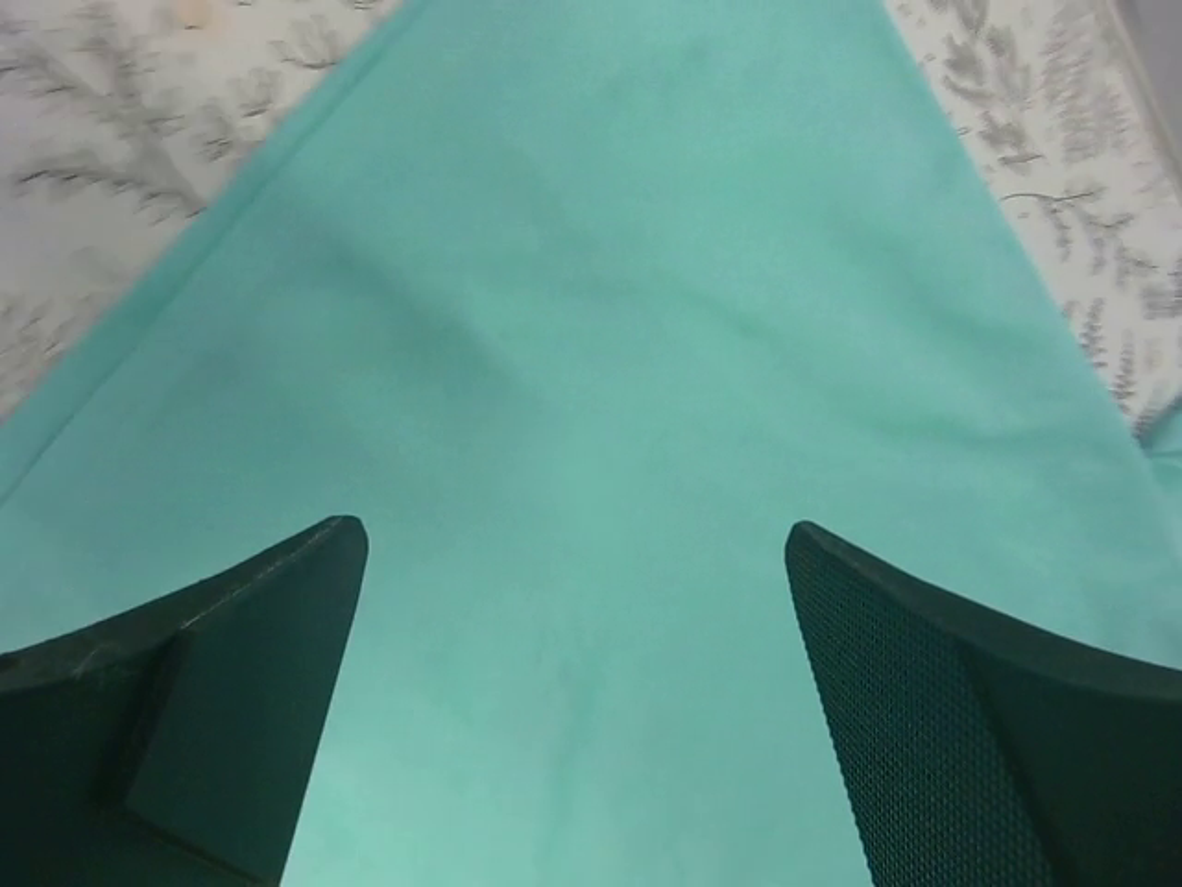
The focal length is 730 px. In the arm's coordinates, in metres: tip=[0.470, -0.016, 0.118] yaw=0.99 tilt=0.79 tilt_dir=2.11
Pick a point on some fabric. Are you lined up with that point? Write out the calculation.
Fabric: at (573, 300)
Going straight down, the gripper lands at: (448, 450)
Gap right in the image ≈ 0.044 m
Gap up in the image ≈ 0.050 m
Image right, in the arm's axes = (cos(yaw), sin(yaw)) = (cos(0.99), sin(0.99)) = (0.549, 0.836)
Image up, in the arm's axes = (-sin(yaw), cos(yaw)) = (-0.836, 0.549)
Move = gap right * image right + gap up * image up = 0.044 * (0.549, 0.836) + 0.050 * (-0.836, 0.549) = (-0.018, 0.064) m
Target = tip + move = (0.470, -0.016) + (-0.018, 0.064) = (0.452, 0.048) m
Length of the move = sqrt((-0.018)^2 + 0.064^2) = 0.066 m
Lined up (within 0.02 m)? 0.066 >= 0.02, so no
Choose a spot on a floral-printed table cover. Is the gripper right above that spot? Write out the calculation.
Floral-printed table cover: at (133, 100)
Going straight down, the gripper lands at: (448, 450)
Gap right in the image ≈ -0.084 m
Gap up in the image ≈ 0.100 m
Image right, in the arm's axes = (cos(yaw), sin(yaw)) = (cos(0.99), sin(0.99)) = (0.549, 0.836)
Image up, in the arm's axes = (-sin(yaw), cos(yaw)) = (-0.836, 0.549)
Move = gap right * image right + gap up * image up = -0.084 * (0.549, 0.836) + 0.100 * (-0.836, 0.549) = (-0.130, -0.015) m
Target = tip + move = (0.470, -0.016) + (-0.130, -0.015) = (0.340, -0.031) m
Length of the move = sqrt((-0.130)^2 + (-0.015)^2) = 0.131 m
Lined up (within 0.02 m)? 0.131 >= 0.02, so no
